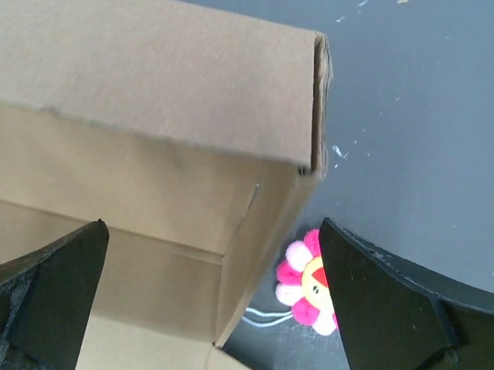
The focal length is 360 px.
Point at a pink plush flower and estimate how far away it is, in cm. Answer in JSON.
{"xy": [302, 288], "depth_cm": 24.3}
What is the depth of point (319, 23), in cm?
28.1
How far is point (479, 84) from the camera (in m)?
0.268
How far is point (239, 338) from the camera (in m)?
0.252
